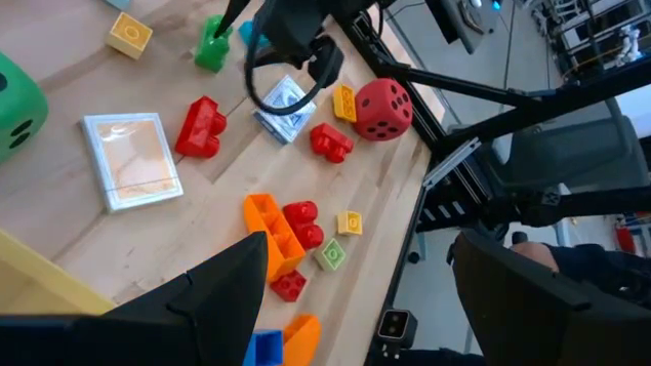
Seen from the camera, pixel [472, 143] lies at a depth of 694 millimeters.
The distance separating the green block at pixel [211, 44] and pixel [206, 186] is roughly 169 millimeters.
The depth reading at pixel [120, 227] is 310 millimeters.
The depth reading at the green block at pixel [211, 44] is 395 millimeters.
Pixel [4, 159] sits 263 millimeters from the camera.
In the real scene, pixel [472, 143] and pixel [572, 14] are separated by 5318 millimeters, point to point.
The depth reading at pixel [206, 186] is 379 millimeters.
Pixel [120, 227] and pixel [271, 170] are 189 millimeters apart.
